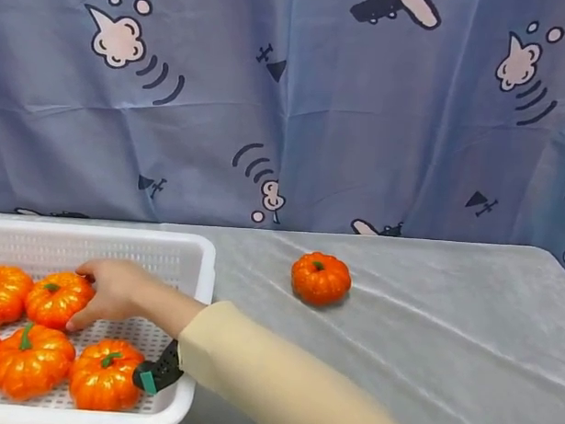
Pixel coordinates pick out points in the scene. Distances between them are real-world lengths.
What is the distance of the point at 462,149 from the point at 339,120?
0.654ft

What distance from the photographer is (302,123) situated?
65.2cm

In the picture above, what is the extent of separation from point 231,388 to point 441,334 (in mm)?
368

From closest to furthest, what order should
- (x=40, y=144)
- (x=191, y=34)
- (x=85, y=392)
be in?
(x=85, y=392) < (x=191, y=34) < (x=40, y=144)

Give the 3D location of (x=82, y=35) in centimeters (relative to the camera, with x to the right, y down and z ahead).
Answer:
(-27.1, -26.3, 55.6)

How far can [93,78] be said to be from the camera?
0.592 meters

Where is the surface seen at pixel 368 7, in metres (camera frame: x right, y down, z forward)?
(0.115, -0.302, 0.569)

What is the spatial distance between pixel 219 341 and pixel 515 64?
0.581 m

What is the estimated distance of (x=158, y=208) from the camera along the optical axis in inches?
29.03

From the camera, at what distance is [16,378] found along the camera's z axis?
45.6 centimetres

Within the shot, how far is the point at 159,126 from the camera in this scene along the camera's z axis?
0.661 metres

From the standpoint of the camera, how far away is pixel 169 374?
16.39 inches

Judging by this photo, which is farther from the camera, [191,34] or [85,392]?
[191,34]

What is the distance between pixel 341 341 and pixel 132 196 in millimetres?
402

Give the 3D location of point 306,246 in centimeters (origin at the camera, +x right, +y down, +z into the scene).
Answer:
(3.9, 6.2, 75.6)

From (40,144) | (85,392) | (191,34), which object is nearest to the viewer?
(85,392)

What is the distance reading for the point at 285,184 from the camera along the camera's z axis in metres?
0.695

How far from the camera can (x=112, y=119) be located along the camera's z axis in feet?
2.076

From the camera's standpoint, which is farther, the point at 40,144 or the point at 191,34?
the point at 40,144

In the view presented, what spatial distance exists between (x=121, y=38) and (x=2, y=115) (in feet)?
0.722

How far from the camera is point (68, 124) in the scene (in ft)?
2.049

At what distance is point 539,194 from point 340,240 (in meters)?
0.345
